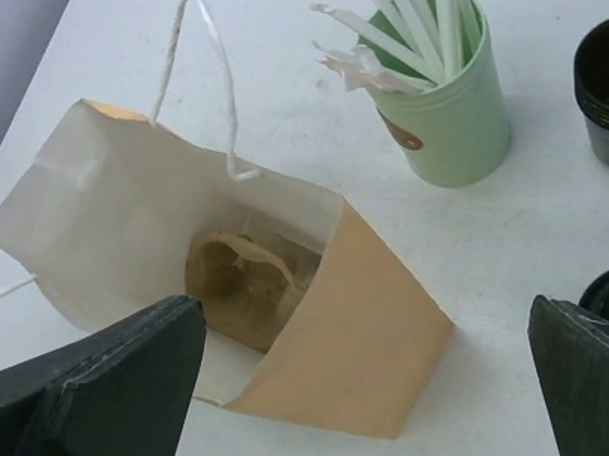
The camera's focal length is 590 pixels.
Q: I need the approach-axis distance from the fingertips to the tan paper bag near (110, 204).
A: about 18.1 centimeters
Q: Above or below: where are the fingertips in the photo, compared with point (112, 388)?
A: above
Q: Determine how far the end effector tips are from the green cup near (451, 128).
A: about 34.0 centimeters
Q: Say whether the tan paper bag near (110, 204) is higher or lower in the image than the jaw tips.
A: higher
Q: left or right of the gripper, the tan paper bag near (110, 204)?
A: left
